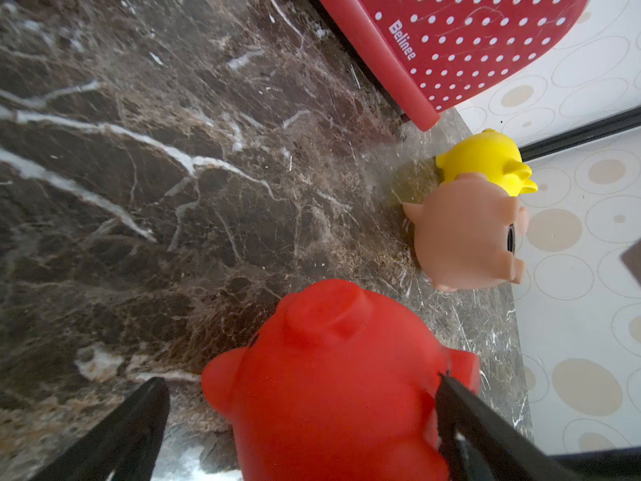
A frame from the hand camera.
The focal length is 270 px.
Calculate the distance from the yellow piggy bank at x=481, y=160 to the peach-pink piggy bank at x=460, y=242. Answer in mm. Format: JSON
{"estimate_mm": 185}
Distance of the peach-pink piggy bank at x=460, y=242 from the lens? Answer in mm. Format: JSON
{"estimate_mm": 282}
Could you estimate how far the point at x=547, y=64 is from the camera? Answer in mm. Format: JSON
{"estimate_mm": 573}
